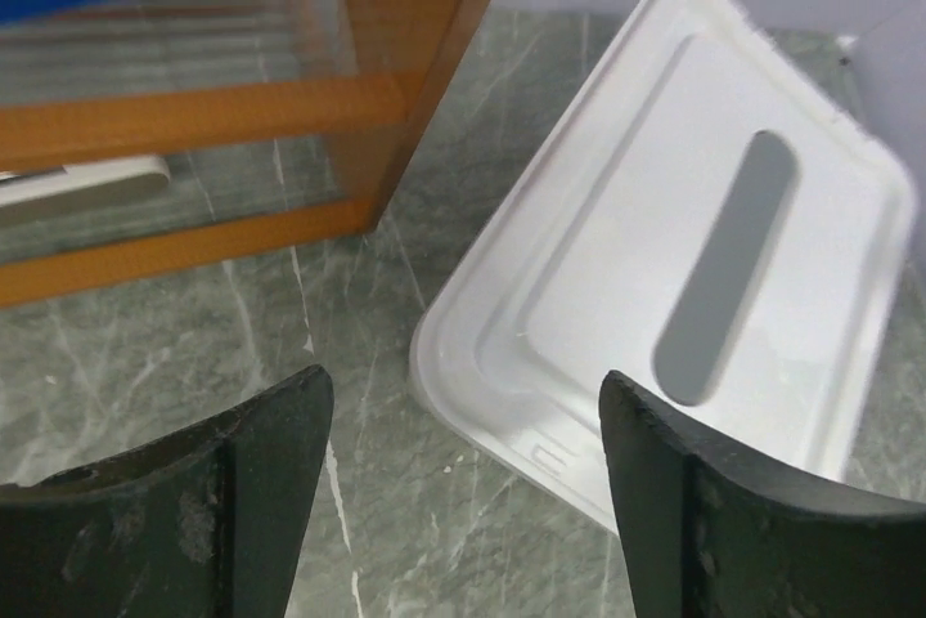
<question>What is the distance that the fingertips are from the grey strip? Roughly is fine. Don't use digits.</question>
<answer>one hundred sixty-one millimetres</answer>
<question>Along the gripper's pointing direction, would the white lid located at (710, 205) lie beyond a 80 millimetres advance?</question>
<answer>yep</answer>
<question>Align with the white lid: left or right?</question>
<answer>right</answer>
